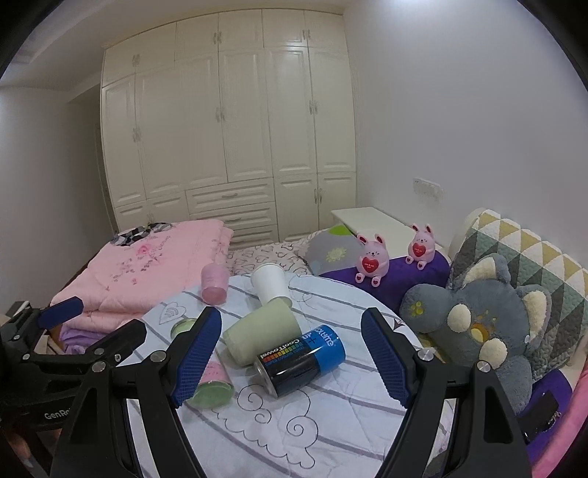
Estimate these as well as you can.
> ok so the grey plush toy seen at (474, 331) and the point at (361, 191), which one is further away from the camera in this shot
The point at (361, 191)
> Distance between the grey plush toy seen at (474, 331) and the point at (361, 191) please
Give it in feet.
Around 5.6 ft
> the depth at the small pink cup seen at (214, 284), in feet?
Around 1.4 ft
